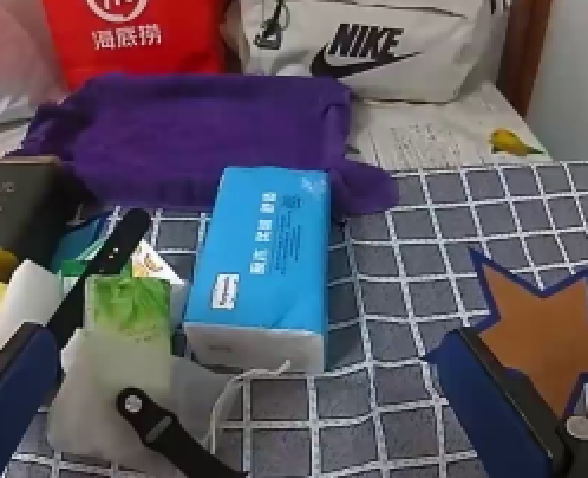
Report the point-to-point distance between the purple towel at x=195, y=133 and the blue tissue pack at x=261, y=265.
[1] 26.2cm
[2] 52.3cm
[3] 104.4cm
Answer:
1
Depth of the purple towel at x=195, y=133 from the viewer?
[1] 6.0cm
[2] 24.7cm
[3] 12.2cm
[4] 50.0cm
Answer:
4
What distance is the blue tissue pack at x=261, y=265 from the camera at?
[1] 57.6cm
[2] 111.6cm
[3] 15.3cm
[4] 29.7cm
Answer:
4
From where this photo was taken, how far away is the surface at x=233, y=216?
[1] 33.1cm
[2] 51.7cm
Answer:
1
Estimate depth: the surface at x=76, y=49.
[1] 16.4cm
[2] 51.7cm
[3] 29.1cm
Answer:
2
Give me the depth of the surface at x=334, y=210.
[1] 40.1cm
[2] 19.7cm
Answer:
1
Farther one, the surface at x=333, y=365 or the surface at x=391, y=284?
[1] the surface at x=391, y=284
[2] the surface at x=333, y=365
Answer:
1
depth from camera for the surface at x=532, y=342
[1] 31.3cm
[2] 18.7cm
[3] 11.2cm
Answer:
1
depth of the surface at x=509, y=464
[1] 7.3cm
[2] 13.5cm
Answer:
1
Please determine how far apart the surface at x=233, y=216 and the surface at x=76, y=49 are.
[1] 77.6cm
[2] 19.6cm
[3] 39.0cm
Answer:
3
